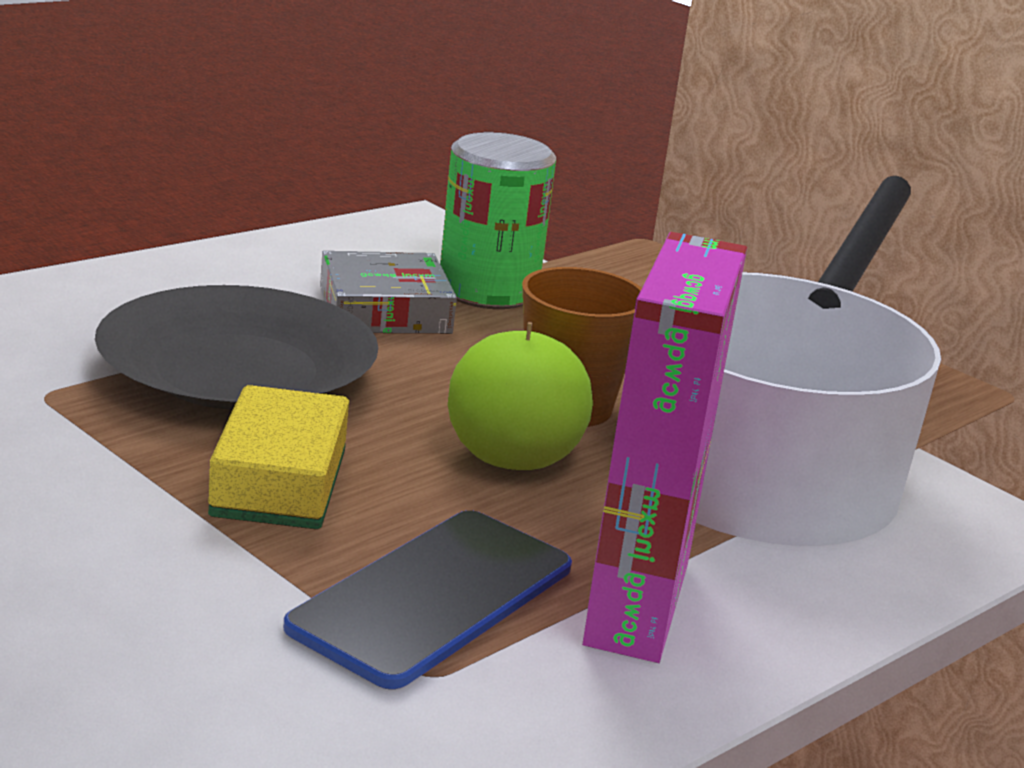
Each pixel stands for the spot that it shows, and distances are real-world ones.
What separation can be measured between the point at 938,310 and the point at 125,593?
2.662 ft

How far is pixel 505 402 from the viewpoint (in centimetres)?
88.1

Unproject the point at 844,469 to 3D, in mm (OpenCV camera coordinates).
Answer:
(180, 46, 866)

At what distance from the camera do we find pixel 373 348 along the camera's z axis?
3.282ft

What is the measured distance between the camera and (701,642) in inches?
31.02

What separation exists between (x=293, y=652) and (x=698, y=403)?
22.1 centimetres

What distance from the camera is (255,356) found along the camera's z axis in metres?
1.015

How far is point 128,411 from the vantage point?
3.075 feet

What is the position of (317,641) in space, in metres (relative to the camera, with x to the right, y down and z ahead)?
(-0.090, 0.119, 0.739)

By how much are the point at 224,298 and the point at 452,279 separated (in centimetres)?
16.9

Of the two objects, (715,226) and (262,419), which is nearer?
(262,419)

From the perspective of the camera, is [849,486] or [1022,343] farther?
[1022,343]

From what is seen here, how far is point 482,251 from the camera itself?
1.116 m

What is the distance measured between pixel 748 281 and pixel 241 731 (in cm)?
45.5

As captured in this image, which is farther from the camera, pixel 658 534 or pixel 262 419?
pixel 262 419

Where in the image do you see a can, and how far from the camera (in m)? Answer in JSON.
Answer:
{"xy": [495, 217], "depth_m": 1.105}

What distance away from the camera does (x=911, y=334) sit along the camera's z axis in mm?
946

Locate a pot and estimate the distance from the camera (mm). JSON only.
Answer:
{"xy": [817, 438], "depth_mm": 853}

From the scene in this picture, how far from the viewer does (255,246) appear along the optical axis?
1.198 m
